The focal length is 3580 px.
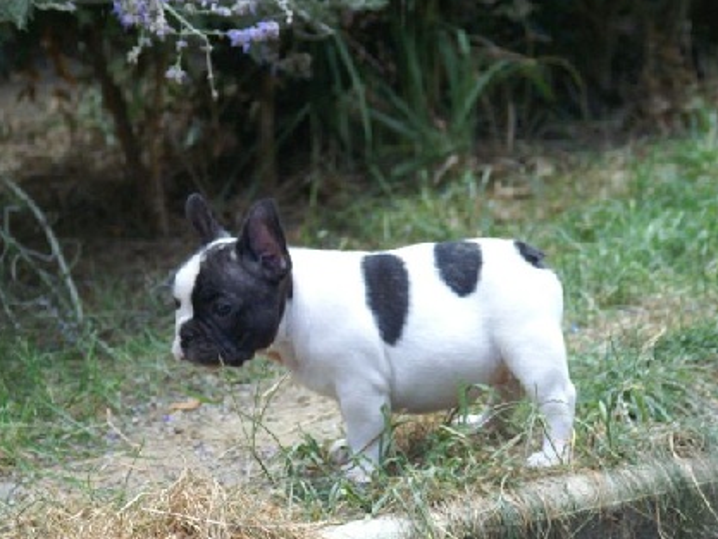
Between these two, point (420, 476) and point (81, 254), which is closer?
point (420, 476)

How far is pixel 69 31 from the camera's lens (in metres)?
13.2

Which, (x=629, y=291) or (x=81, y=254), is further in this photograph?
(x=81, y=254)

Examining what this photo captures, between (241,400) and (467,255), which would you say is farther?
(241,400)

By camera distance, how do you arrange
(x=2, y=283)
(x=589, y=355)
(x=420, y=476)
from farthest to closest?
(x=2, y=283)
(x=589, y=355)
(x=420, y=476)

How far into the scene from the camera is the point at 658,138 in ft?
49.4

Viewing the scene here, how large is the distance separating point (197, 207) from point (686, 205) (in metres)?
4.78

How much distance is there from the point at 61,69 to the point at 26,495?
5232 millimetres

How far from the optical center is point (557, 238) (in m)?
12.4

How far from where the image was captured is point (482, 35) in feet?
50.3

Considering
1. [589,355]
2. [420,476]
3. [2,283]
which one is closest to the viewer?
[420,476]

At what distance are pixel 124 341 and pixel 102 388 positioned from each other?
103cm

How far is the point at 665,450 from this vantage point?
8.49 meters

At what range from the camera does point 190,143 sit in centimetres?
1450

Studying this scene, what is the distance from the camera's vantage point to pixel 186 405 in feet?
33.3

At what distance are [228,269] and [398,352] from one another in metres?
0.47

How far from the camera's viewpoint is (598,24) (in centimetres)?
1600

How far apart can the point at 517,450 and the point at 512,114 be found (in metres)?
6.54

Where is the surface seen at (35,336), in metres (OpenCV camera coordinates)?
(-1.02, 0.21, 11.27)

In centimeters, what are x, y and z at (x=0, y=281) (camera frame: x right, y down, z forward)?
(-125, 4, 1248)

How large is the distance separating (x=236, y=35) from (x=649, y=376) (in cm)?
158

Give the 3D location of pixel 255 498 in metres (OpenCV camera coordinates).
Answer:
(-0.23, 0.51, 7.97)

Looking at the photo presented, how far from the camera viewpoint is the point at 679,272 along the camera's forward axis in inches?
449
